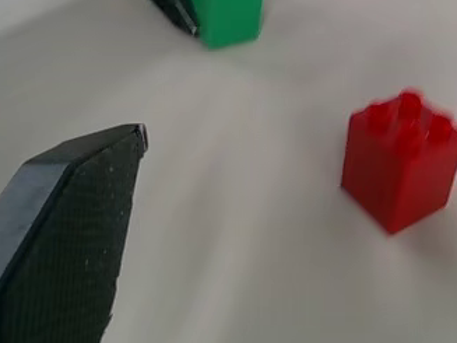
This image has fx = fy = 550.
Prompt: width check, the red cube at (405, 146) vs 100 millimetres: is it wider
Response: no

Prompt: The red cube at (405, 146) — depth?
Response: 18.8 centimetres or so.

